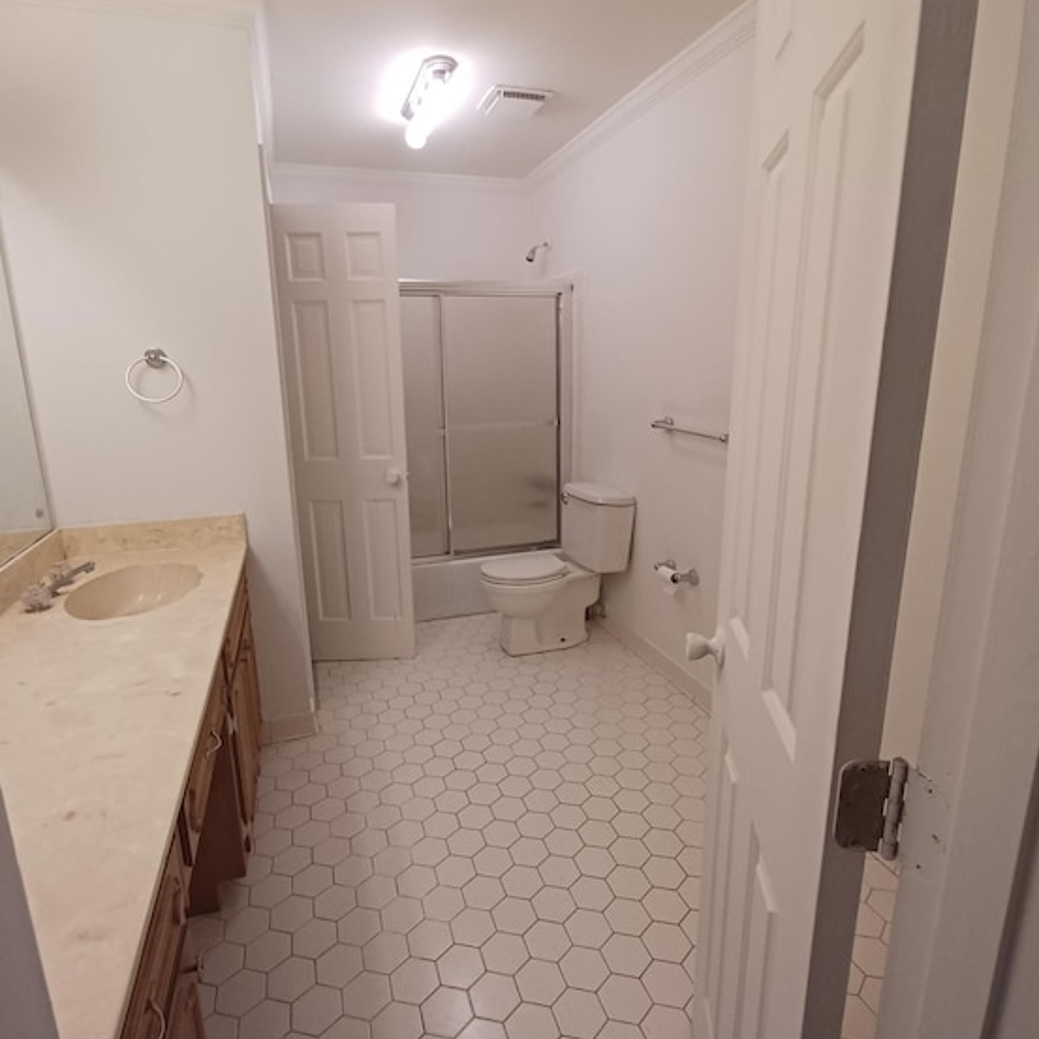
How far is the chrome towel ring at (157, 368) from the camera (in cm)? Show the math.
Edge pixels: (135, 359), (175, 400)
Physical span ≈ 18.4 cm
Span in pixels = √((175 - 135)² + (400 - 359)²) = 57 px
Focal length ≈ 660 px
Depth = focal length · physical span / span in pixels = 660 · 18.4 / 57 = 213.1 cm
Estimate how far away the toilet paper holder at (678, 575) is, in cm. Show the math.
Edge pixels: (653, 568), (699, 582)
Physical span ≈ 20.0 cm
Span in pixels = √((699 - 653)² + (582 - 568)²) = 48 px
Depth = focal length · physical span / span in pixels = 660 · 20.0 / 48 = 275.0 cm
